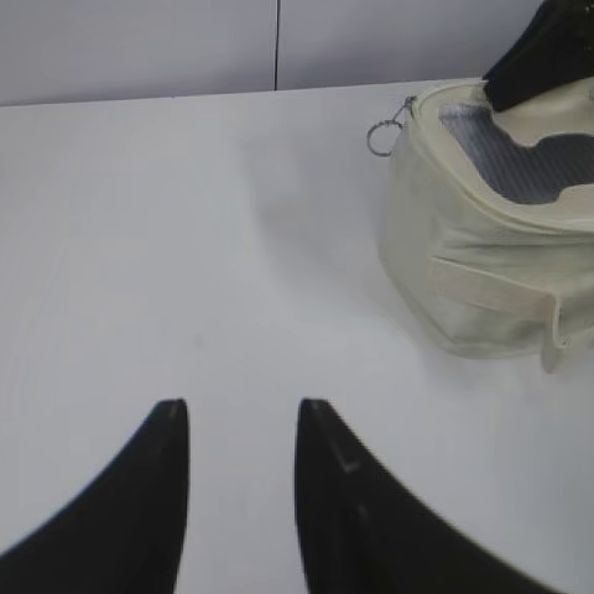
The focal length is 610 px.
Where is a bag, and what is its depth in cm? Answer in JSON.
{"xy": [501, 244], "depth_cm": 37.1}
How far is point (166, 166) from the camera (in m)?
0.612
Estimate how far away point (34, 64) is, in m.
0.688
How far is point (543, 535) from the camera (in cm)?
36.6
